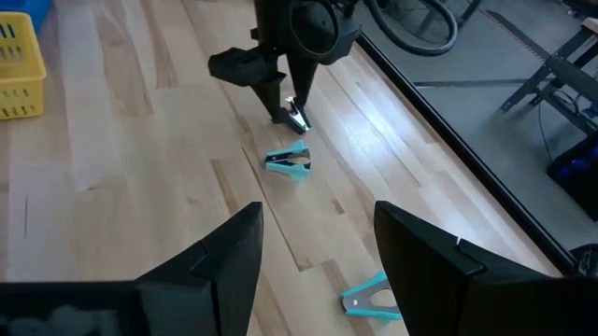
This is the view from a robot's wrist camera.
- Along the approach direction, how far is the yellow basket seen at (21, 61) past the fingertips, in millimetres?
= 270
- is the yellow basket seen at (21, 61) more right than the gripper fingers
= No
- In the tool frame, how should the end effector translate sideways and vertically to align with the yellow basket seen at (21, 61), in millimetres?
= left 327 and up 48
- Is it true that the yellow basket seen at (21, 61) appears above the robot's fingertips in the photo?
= Yes
